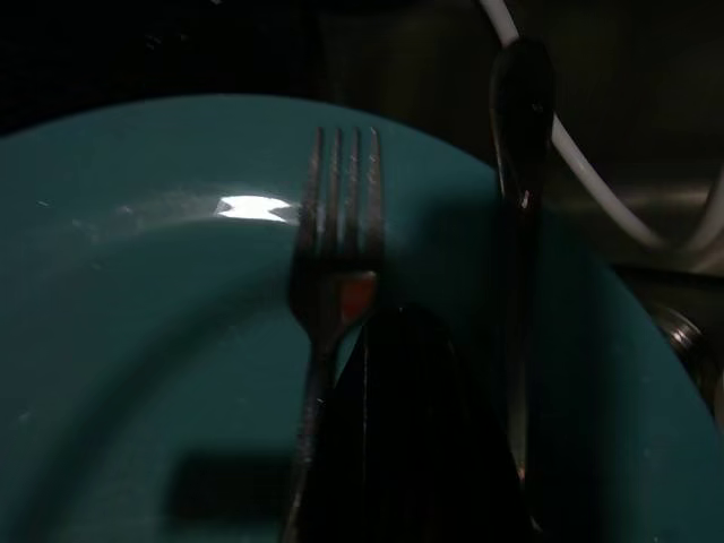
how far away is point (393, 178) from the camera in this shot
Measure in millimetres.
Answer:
That's 121 mm.
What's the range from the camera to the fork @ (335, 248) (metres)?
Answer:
Approximately 0.117 m.
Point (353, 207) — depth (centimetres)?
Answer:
Looks like 11.7 cm.
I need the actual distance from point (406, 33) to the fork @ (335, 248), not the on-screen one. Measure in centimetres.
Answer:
roughly 15.8 cm
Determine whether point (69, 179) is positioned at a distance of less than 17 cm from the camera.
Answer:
Yep
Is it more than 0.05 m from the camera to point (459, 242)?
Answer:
Yep
